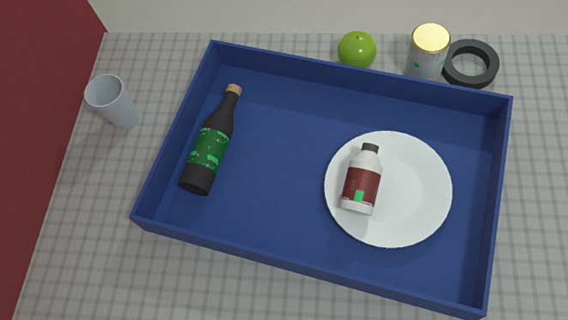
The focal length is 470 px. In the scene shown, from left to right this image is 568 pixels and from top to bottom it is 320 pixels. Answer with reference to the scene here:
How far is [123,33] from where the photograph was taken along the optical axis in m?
1.107

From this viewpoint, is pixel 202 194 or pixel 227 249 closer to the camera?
pixel 227 249

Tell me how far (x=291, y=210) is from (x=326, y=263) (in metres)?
0.119

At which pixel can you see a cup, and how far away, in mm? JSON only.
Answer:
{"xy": [105, 94], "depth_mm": 955}

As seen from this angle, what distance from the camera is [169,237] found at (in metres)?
0.870

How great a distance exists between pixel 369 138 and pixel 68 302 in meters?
0.623

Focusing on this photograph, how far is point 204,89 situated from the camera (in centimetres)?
97.8

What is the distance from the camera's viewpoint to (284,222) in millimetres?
858

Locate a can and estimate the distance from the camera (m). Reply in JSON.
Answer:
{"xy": [427, 51], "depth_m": 0.862}

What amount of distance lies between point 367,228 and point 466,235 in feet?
0.571

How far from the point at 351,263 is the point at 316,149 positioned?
0.763 ft

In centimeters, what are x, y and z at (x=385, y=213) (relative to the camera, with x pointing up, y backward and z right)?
(-9.7, -84.0, 18.4)

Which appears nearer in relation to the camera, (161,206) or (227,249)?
(227,249)

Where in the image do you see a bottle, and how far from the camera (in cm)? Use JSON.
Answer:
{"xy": [362, 181], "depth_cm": 79.1}

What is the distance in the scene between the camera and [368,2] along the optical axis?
1930 mm

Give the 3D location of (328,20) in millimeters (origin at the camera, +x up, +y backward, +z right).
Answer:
(572, -1911, 185)

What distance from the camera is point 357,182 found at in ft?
2.600

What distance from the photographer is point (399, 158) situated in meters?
0.883

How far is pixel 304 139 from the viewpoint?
930mm
